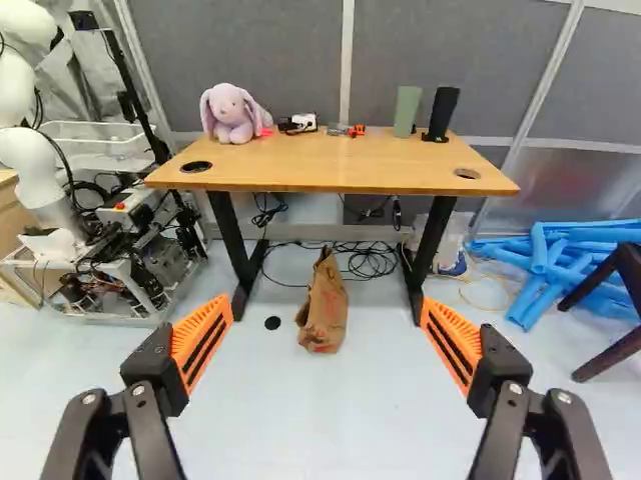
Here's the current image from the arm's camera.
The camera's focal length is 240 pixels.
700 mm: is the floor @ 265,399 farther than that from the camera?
yes
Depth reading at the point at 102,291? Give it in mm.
1151
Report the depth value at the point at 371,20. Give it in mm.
907
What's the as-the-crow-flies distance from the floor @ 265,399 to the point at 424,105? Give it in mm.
1406
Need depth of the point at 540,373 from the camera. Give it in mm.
969
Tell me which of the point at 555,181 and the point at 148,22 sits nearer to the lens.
point at 148,22
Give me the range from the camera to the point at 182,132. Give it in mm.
1179
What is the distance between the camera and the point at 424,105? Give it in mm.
1087
